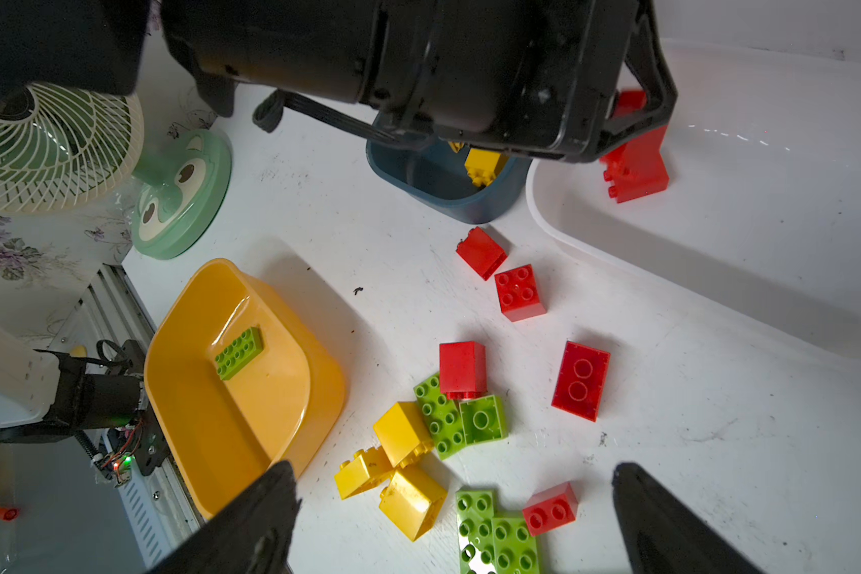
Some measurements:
[request] What is the distance that the fingertips are from the white container seen at (788, 225), in inches?
[reply] 12.0 inches
[request] My fingers vs the red lego seen at (585, 362): how far apart, left to right, in inches?
[reply] right 4.1 inches
[request] What advance is still needed to bring the fingertips level with the red lego seen at (585, 362), in inches?
[reply] 5.7 inches
